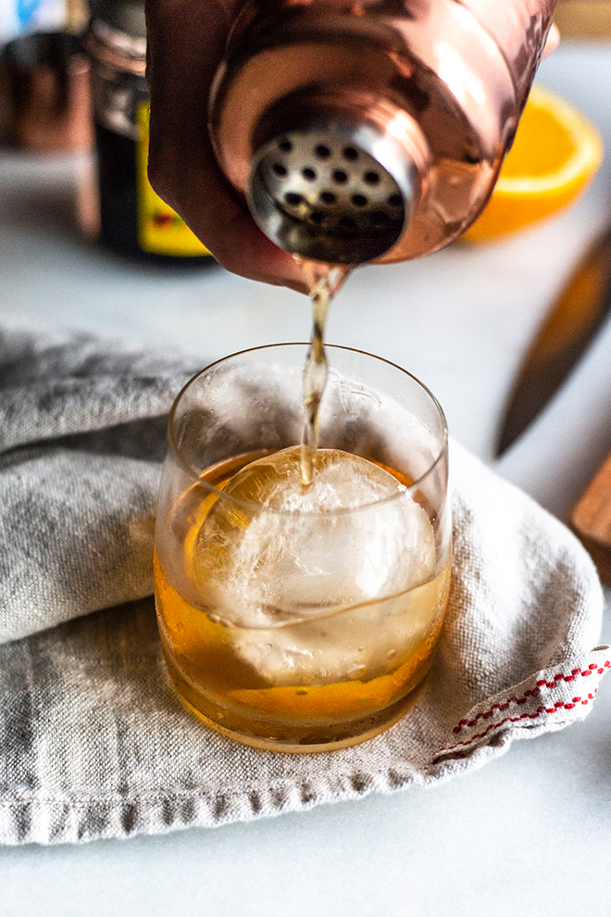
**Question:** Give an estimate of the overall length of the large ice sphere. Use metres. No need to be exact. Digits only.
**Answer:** 0.06

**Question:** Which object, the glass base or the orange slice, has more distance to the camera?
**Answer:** orange slice

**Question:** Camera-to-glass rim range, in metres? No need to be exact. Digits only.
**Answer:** 0.34

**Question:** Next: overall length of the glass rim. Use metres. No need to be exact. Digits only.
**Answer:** 0.07

